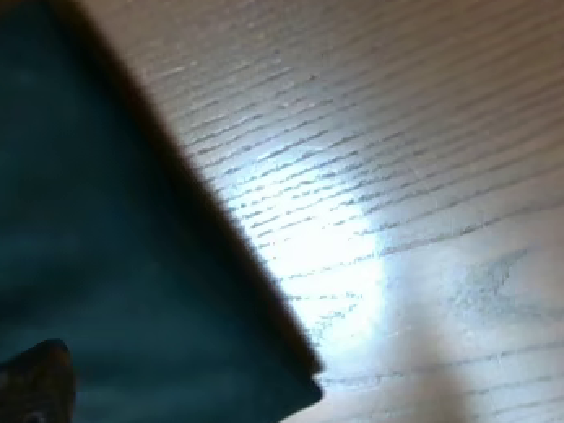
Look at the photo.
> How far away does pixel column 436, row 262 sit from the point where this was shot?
Roughly 0.218 metres
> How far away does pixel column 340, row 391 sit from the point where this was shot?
Roughly 0.258 metres
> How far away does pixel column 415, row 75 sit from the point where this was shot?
Roughly 0.182 metres
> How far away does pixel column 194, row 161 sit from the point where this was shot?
Roughly 0.209 metres
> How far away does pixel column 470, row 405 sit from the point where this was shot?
Roughly 0.255 metres
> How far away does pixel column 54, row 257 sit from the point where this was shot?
Roughly 0.230 metres
